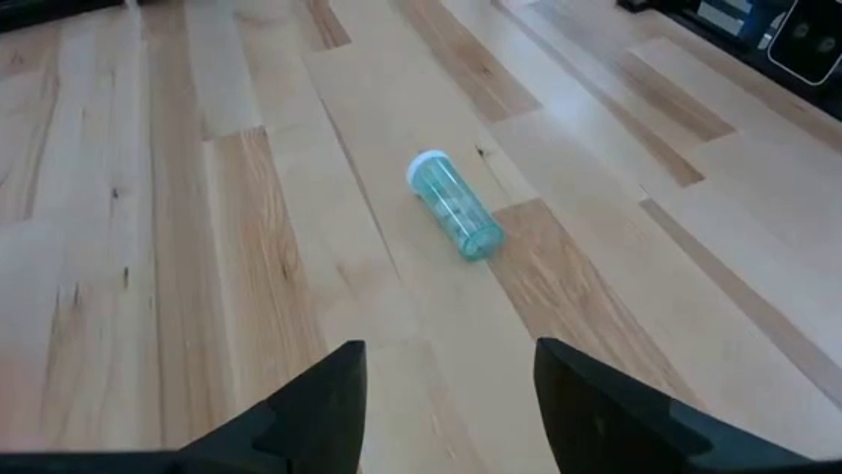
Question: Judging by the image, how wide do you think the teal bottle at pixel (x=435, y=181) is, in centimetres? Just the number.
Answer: 2

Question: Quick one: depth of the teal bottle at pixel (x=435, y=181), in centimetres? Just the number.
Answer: 26

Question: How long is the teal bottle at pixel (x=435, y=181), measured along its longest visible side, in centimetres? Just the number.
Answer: 6

